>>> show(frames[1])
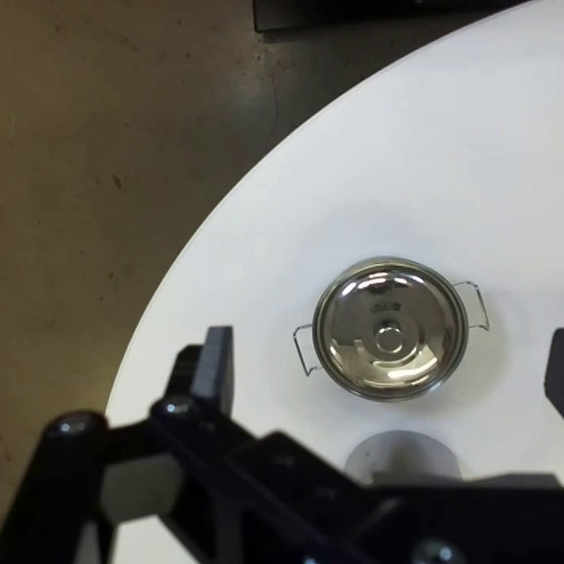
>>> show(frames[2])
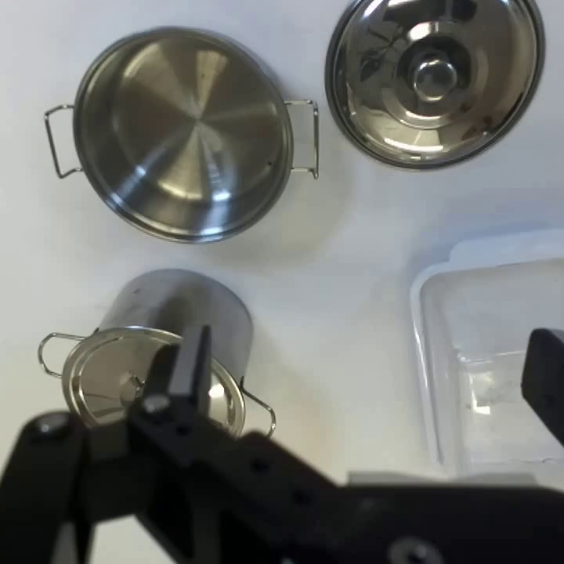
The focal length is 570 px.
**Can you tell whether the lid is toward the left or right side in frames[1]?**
right

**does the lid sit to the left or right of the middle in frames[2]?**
right

